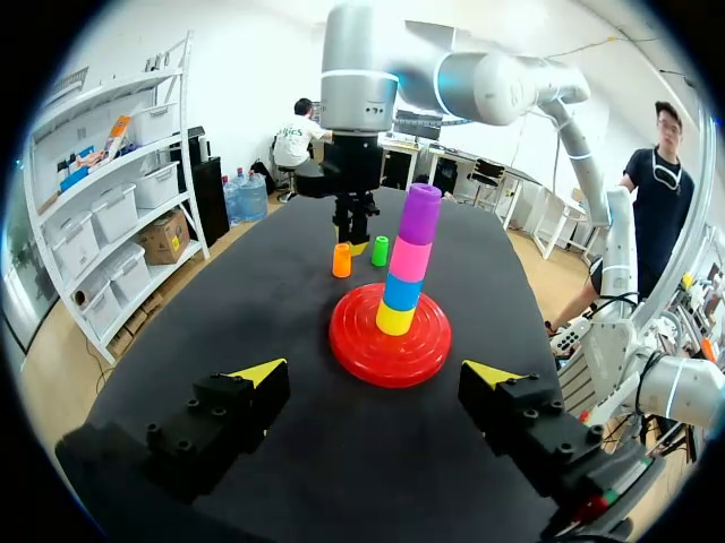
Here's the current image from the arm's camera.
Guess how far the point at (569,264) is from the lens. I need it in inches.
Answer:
87.0in
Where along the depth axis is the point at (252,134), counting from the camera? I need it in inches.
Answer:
80.6in
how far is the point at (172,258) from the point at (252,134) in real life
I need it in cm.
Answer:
172.0cm
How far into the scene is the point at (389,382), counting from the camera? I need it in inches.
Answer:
10.4in
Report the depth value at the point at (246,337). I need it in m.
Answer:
0.293m
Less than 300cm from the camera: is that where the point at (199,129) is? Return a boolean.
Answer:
true
